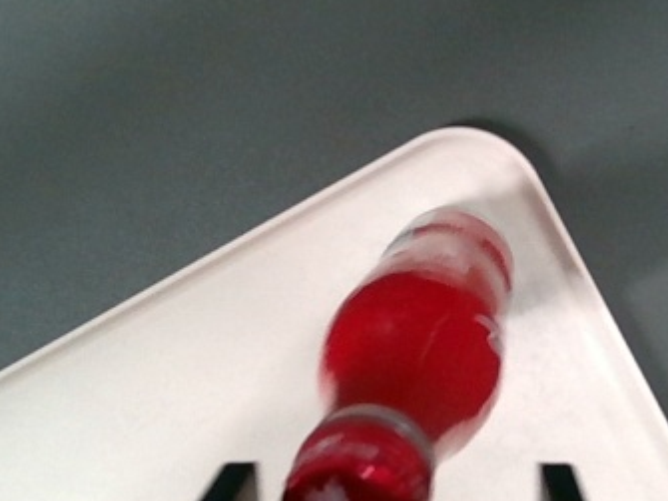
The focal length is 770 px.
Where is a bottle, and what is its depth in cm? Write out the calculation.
Position in the image: (411, 356)
Edge pixels: (322, 373), (483, 417)
Size in the image = √((483 - 322)² + (417 - 373)²) = 167 px
Actual size ≈ 4.2 cm
Depth = focal length × actual size / size in the image = 770 × 4.2 / 167 = 19.4 cm
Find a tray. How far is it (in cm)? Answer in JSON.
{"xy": [78, 454], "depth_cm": 35.0}
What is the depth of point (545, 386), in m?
0.321
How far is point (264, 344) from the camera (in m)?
0.331
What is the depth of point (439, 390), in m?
0.179
